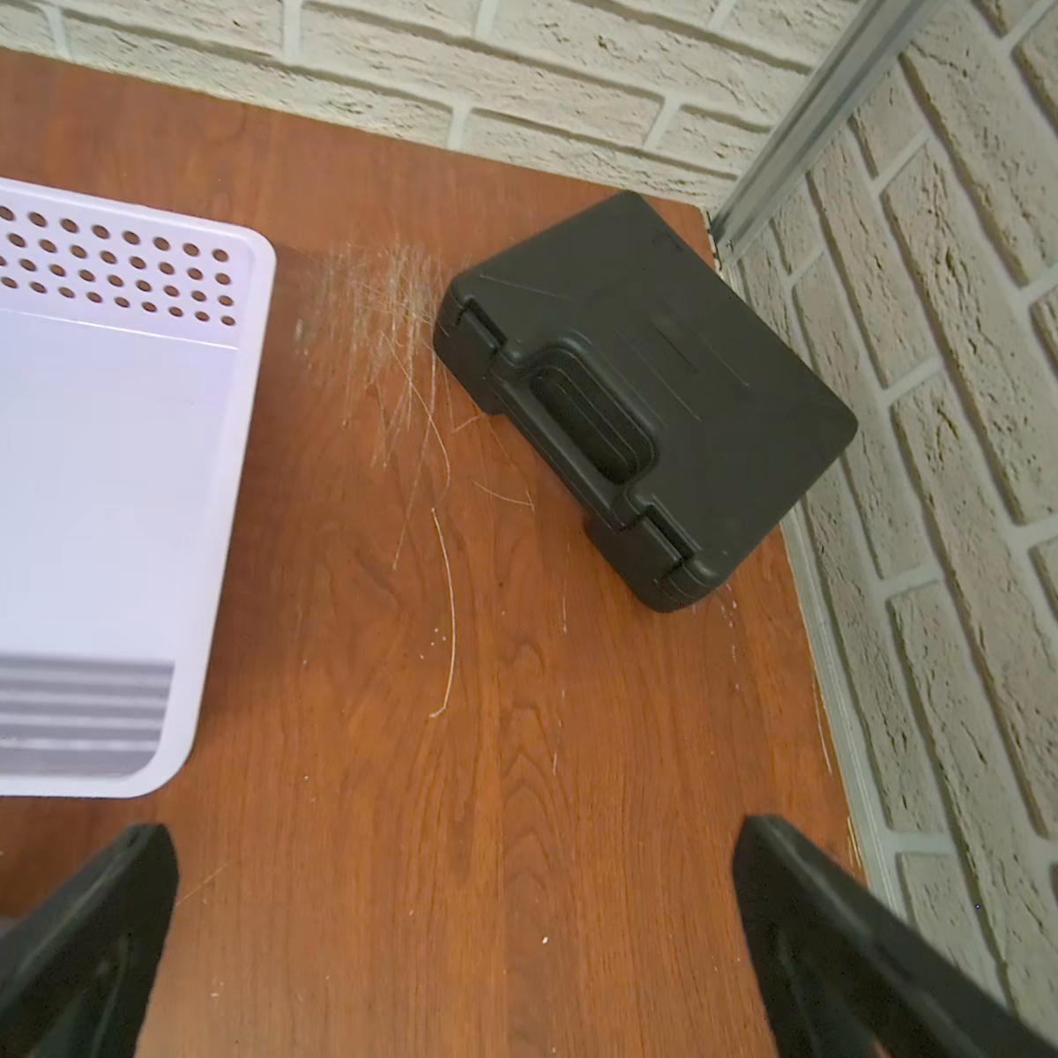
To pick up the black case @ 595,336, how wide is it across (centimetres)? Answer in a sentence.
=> The physical width of the black case @ 595,336 comes out to 21.7 cm.
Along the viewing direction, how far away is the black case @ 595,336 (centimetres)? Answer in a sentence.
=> From the viewpoint of this photo, the black case @ 595,336 is 35.3 cm away.
